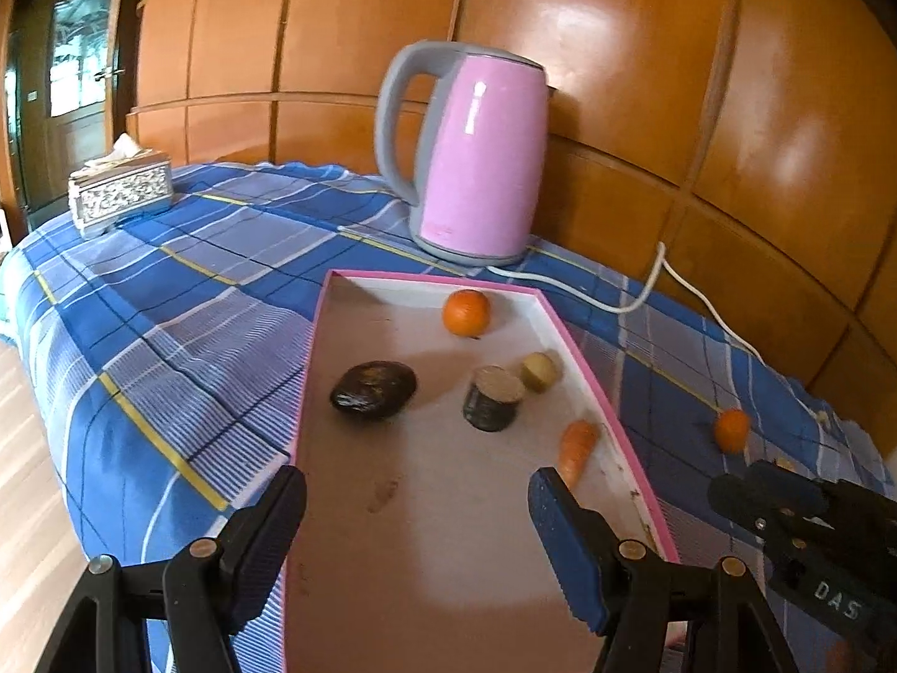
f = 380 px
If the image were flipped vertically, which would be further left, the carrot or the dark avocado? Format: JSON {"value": "the dark avocado"}
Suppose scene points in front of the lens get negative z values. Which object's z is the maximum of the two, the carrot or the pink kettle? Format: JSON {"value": "the carrot"}
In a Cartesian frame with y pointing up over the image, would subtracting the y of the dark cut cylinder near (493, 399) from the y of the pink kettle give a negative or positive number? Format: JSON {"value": "positive"}
